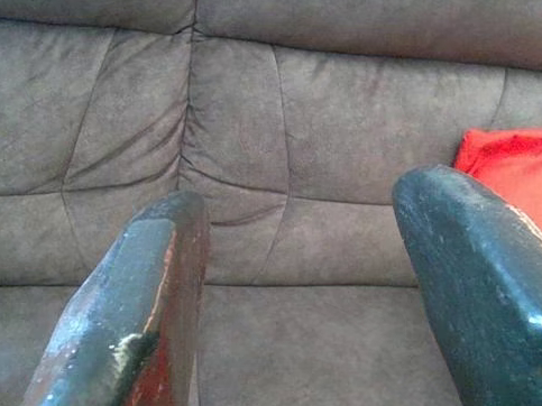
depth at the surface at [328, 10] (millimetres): 527
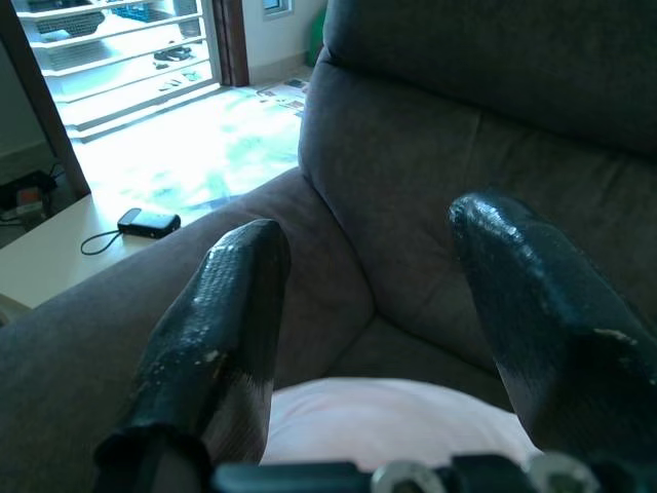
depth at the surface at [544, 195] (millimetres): 471
